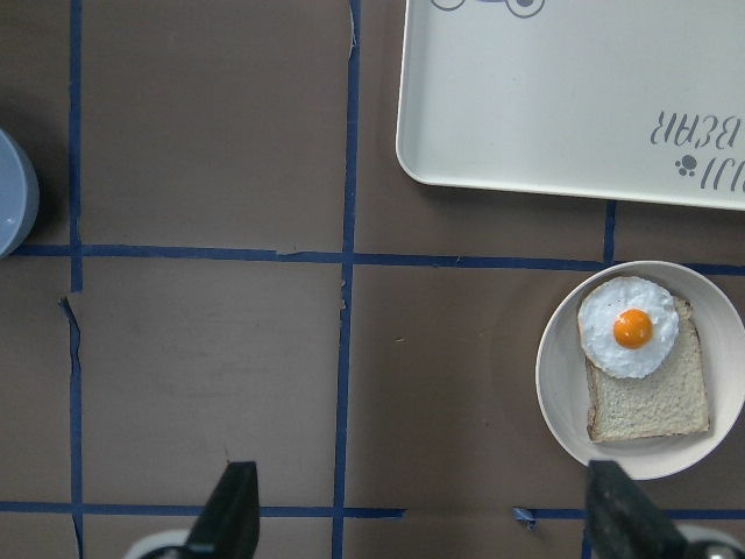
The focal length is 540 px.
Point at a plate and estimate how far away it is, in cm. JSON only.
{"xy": [655, 457], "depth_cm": 50.1}
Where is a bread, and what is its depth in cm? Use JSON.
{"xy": [658, 404], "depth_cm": 49.4}
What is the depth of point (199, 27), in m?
0.469
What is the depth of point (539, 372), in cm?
47.7
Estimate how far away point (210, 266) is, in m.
0.486
